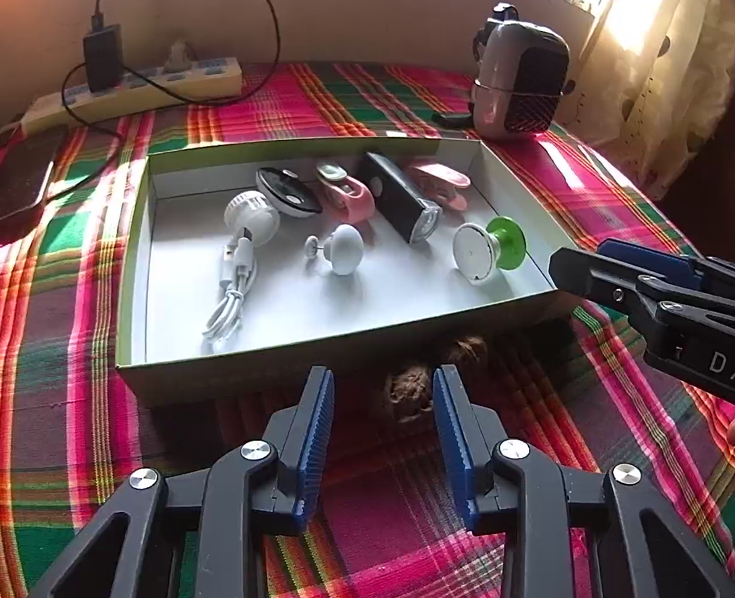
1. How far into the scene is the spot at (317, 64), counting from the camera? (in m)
0.446 m
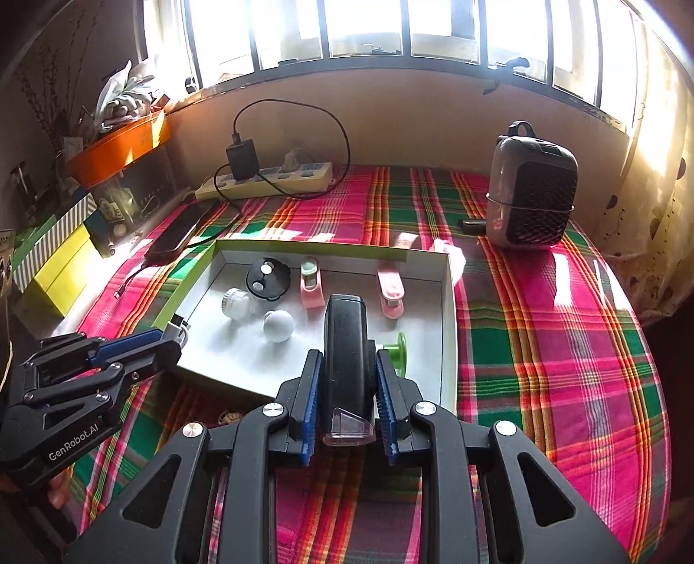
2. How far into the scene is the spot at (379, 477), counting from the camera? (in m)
0.137 m
